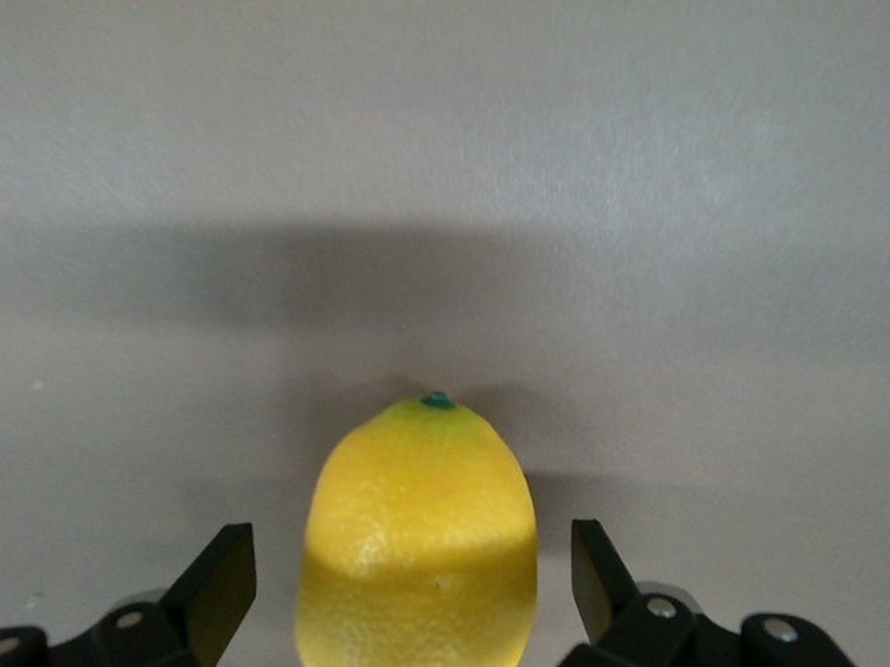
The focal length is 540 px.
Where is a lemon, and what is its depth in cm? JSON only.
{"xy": [419, 573], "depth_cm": 11.7}
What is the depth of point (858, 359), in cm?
15.8
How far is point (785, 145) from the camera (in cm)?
14.7
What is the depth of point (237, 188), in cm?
15.7
